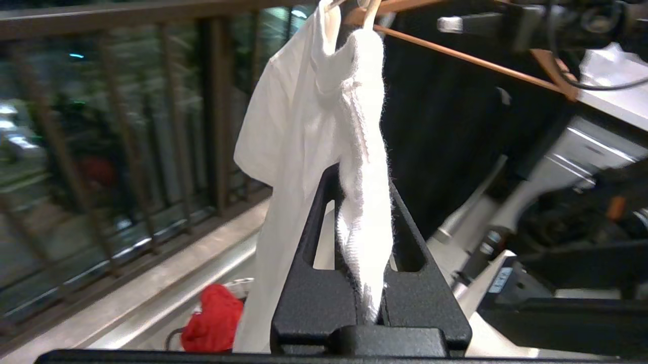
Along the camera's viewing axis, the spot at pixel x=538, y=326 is 262 mm out.
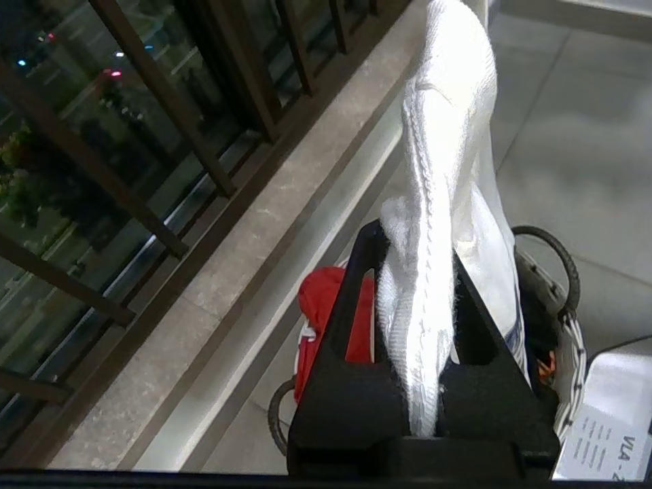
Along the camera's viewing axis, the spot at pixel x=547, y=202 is 961 mm out.
